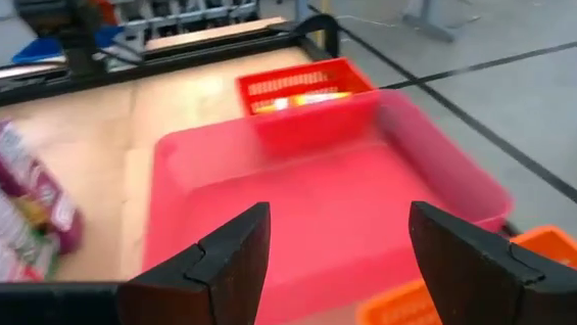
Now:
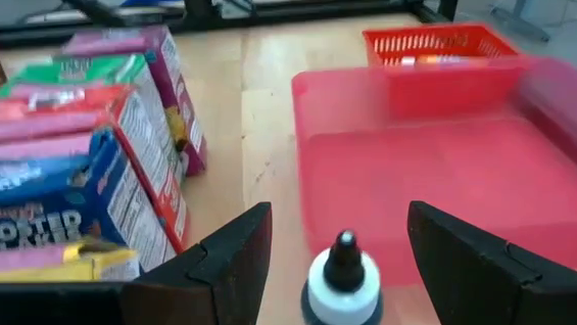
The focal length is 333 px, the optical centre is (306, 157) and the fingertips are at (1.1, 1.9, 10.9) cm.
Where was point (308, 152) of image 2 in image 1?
[183, 209]
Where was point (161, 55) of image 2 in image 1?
out of view
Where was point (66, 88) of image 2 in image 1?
out of view
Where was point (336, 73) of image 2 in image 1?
[205, 128]
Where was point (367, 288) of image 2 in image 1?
out of view
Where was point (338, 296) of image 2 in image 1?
out of view
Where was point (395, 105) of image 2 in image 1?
[269, 148]
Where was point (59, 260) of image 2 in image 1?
out of view
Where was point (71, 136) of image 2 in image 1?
out of view
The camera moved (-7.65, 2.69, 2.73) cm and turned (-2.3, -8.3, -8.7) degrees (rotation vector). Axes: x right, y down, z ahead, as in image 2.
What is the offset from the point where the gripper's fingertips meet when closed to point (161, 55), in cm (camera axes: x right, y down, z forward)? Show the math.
Match in image 1: out of view, so can't triangulate
Estimated depth ~ 23.1 cm
Right of the camera = (x - centre x) * depth / focal length = (161 - 306) * 23.1 / 333 = -10.1 cm
Down from the camera = (y - centre y) * depth / focal length = (55 - 157) * 23.1 / 333 = -7.1 cm
From the fingertips = (right, down, depth) - fingertips = (-10.1, -7.1, 23.1) - (1.1, 1.9, 10.9) = (-11.2, -9.0, 12.2) cm
Between the fingers? no
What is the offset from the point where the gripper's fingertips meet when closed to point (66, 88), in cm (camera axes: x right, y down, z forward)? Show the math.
Match in image 1: out of view, so can't triangulate
Estimated depth ~ 19.0 cm
Right of the camera ~ -13.9 cm
Down from the camera ~ -4.0 cm
From the fingertips = (right, down, depth) - fingertips = (-13.9, -4.0, 19.0) - (1.1, 1.9, 10.9) = (-15.0, -5.9, 8.1) cm
Between the fingers? no
